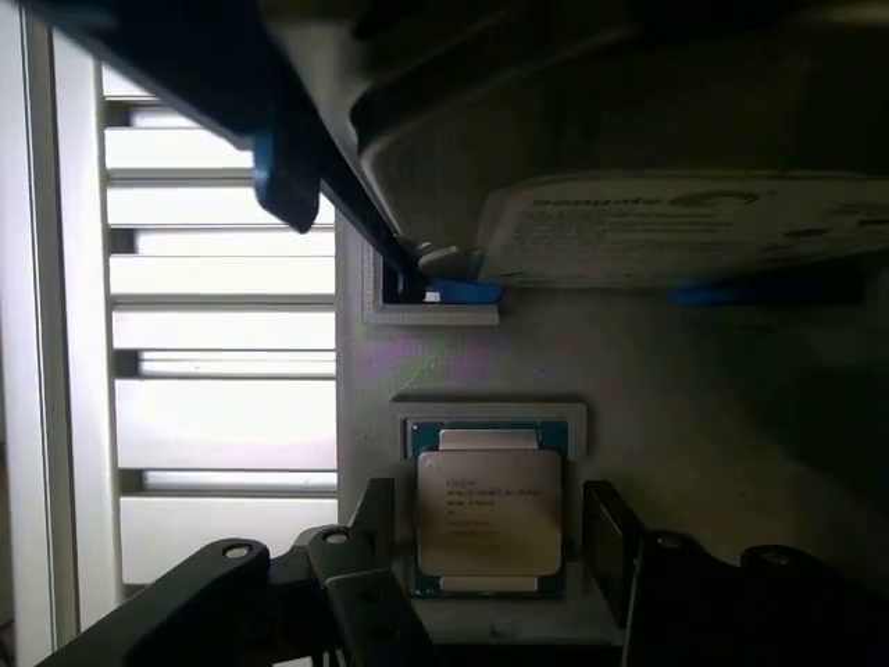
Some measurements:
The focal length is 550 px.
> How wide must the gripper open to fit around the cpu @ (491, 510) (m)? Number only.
0.043
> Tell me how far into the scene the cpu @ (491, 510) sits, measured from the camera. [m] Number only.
0.158
